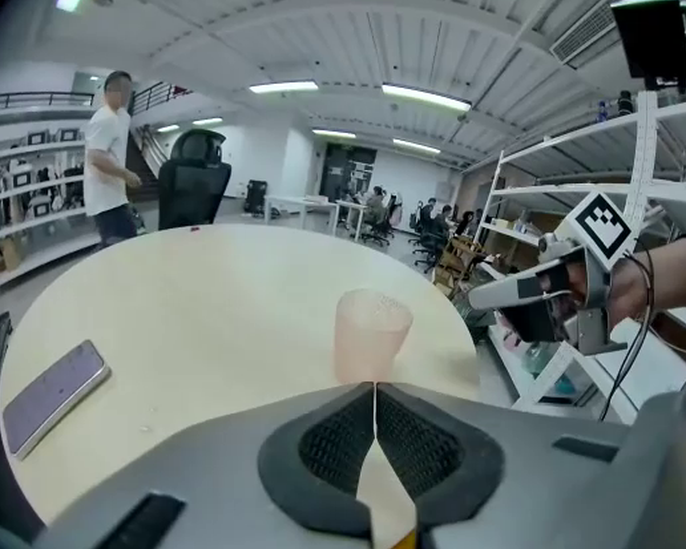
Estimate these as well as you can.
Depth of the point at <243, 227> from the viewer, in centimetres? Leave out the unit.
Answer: 84
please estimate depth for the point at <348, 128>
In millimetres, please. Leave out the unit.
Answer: 4795
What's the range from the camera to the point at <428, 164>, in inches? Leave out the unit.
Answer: 190
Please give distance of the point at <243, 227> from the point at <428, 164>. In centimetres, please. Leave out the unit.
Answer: 561
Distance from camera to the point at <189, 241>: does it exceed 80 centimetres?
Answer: no
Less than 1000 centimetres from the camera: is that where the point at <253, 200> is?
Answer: yes
